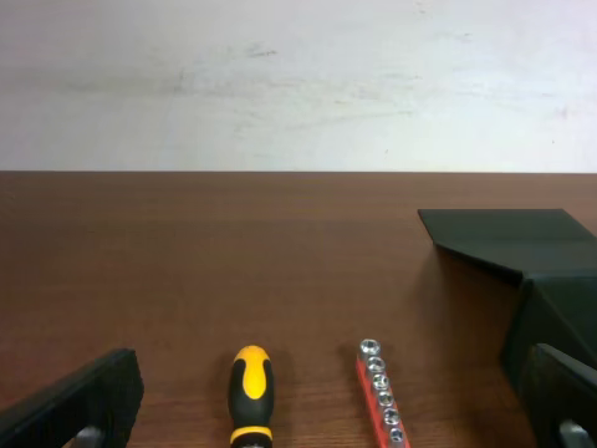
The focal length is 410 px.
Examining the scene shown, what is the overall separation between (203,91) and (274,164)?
0.141 meters

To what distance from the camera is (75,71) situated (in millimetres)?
546

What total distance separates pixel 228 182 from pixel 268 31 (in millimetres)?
207

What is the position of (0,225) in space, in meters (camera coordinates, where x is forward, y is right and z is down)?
(0.483, -0.334, 0.002)

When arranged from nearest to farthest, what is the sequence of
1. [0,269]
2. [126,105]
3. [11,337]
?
[11,337] < [0,269] < [126,105]

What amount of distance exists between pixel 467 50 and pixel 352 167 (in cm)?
22.8

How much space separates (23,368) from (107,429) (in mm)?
282

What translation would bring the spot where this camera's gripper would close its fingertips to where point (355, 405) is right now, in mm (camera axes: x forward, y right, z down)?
(180, 32, 91)

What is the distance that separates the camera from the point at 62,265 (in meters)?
0.417

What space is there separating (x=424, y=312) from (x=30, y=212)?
1.546 ft

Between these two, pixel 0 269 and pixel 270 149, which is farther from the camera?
pixel 270 149

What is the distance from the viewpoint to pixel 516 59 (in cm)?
54.0

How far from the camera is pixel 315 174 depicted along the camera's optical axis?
0.612 m

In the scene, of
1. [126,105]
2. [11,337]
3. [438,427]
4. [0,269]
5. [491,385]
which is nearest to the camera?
[438,427]

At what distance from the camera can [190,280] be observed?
396 millimetres

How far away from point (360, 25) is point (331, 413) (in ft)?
1.520

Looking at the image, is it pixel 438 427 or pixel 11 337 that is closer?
pixel 438 427

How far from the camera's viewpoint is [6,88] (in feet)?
1.822

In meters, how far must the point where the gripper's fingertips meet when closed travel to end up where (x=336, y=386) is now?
0.212

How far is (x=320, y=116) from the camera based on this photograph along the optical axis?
0.579 metres

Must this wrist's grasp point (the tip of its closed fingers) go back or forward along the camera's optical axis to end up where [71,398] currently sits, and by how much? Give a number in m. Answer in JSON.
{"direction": "back", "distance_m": 0.020}

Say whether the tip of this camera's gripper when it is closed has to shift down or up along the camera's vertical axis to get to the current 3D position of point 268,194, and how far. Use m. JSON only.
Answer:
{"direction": "up", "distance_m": 0.074}

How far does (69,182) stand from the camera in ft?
1.910

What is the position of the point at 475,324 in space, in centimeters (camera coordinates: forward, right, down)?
(34.0, 15.5, 8.8)

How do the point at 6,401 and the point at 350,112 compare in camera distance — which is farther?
the point at 350,112

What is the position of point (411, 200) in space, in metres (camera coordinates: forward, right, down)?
(0.540, 0.154, -0.031)

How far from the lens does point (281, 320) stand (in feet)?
1.140
